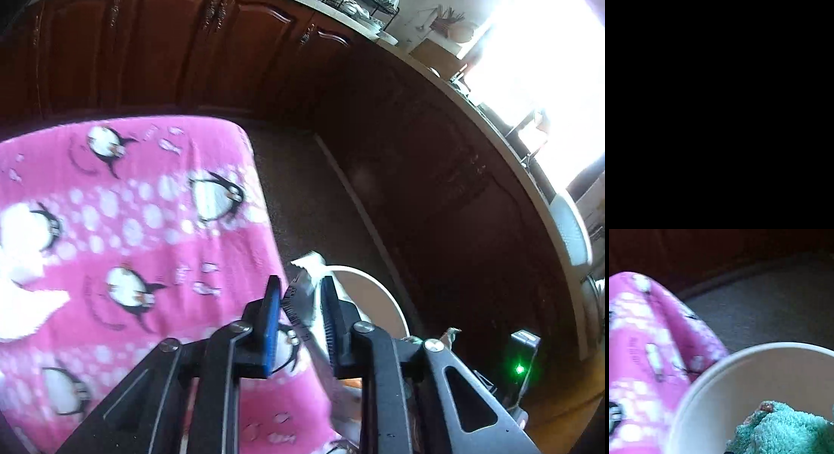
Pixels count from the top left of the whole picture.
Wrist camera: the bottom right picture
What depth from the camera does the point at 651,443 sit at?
0.185 metres

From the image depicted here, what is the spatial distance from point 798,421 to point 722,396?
0.227 m

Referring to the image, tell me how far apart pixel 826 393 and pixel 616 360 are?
0.904ft

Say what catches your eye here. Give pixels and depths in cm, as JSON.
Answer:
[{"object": "white bin", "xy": [703, 412], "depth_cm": 29.3}]

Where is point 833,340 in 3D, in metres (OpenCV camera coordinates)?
(0.441, -0.016, 0.818)

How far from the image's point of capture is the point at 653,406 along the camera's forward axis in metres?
0.219

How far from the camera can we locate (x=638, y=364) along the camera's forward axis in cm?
23.7

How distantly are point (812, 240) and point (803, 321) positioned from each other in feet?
2.052

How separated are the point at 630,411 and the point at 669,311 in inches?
8.67

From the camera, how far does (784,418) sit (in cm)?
9.3

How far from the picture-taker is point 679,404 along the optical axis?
10.63 inches

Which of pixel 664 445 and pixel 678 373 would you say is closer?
pixel 664 445

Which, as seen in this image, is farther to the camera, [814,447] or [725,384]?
[725,384]

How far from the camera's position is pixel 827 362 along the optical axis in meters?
0.255

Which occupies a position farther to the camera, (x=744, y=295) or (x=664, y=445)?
(x=744, y=295)

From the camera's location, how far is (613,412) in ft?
0.622

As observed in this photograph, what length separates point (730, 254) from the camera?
1.185 meters

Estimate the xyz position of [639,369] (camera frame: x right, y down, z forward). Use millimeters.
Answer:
(-91, 25, 232)
